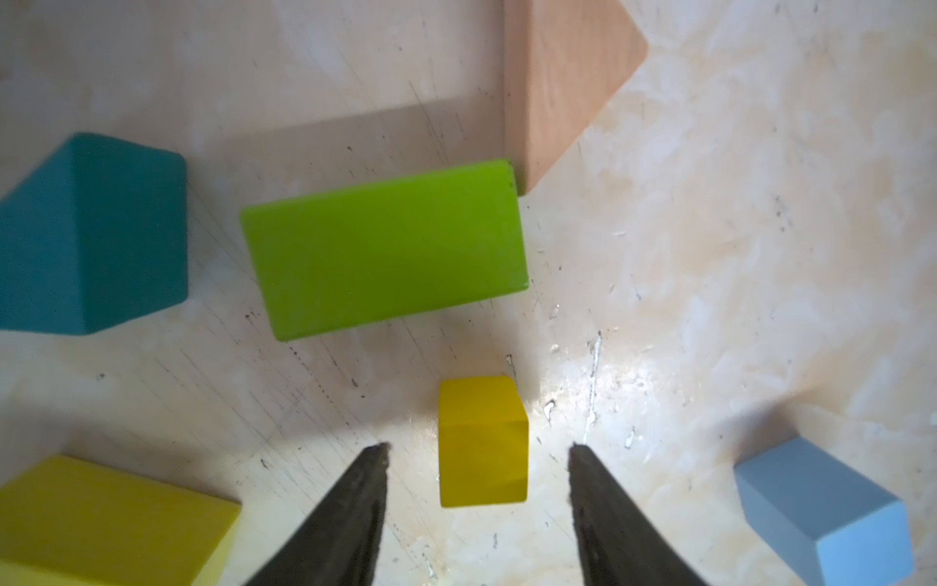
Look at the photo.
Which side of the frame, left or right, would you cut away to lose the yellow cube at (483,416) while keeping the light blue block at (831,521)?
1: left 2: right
1
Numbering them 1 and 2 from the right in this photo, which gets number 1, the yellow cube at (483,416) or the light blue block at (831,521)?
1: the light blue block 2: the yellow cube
1
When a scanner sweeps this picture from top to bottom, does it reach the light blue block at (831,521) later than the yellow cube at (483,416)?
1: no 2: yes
2
